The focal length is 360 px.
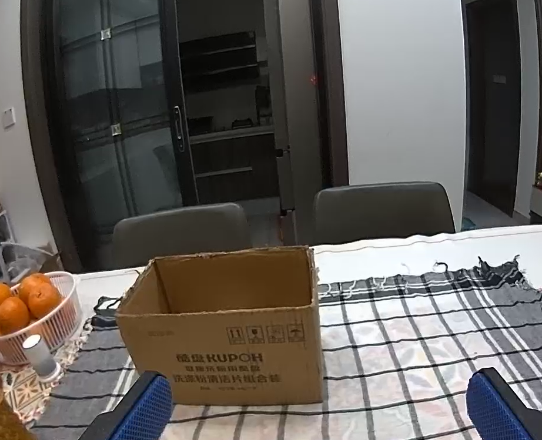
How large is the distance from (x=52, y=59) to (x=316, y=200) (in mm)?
1639

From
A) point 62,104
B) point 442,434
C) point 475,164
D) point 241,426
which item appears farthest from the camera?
point 475,164

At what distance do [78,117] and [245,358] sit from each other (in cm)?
174.6

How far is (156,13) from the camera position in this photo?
147.6cm

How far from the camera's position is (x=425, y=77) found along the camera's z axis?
1.457 m

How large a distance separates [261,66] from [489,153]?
8.055ft

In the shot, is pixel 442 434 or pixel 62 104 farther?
pixel 62 104

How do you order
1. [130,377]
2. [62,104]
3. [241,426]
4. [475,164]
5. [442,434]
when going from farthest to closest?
[475,164]
[62,104]
[130,377]
[241,426]
[442,434]

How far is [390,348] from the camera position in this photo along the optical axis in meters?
0.477

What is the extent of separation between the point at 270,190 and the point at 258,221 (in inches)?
22.09

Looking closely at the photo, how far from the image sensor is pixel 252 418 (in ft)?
1.287

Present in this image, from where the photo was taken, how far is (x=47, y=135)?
5.317 feet

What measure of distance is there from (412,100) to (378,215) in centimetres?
88.9

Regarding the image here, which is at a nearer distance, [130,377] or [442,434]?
[442,434]

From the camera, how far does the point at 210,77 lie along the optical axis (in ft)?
11.775

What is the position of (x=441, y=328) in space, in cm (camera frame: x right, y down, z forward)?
(26.1, 16.4, 49.6)

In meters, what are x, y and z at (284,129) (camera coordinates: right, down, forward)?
(0.059, -0.459, 1.800)

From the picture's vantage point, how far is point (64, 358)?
54.2cm

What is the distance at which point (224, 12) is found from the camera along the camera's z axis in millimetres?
3218

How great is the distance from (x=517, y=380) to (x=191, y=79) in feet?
12.547

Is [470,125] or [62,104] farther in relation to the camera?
[470,125]

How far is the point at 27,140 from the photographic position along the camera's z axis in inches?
61.37

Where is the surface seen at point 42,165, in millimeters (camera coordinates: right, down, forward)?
(-1209, -321, 1623)
